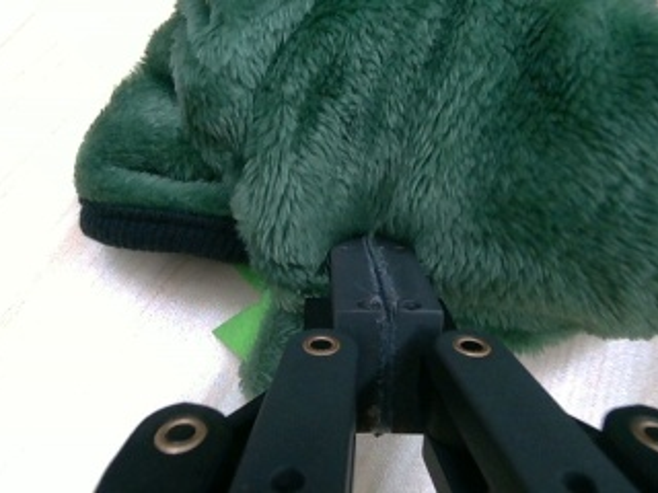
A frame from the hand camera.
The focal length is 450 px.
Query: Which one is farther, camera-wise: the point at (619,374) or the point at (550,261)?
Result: point at (619,374)
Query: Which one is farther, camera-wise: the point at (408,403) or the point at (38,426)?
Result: point at (38,426)
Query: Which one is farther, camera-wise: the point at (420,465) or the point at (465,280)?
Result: point at (420,465)
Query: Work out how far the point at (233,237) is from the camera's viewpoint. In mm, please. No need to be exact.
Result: 98
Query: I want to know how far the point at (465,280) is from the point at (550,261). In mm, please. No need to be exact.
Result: 21
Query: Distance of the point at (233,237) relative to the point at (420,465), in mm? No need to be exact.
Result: 69
